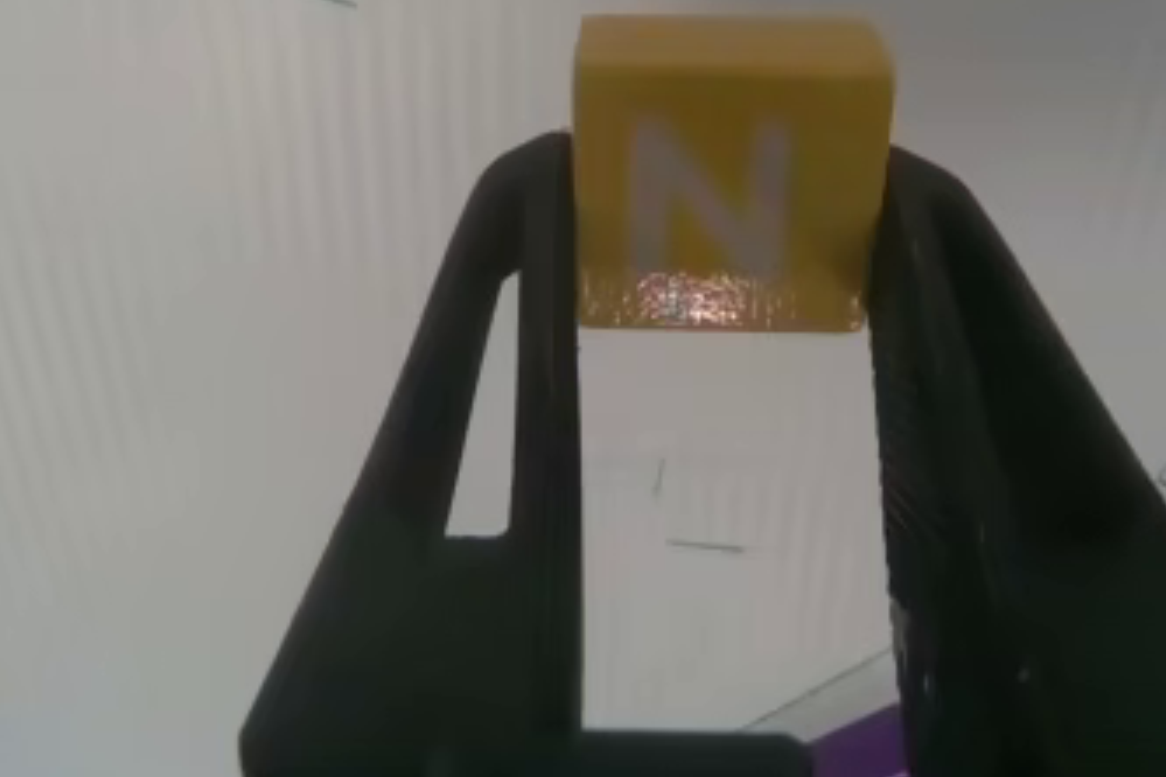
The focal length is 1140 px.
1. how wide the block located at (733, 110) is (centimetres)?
3.0
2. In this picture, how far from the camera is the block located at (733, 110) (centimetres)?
10.8
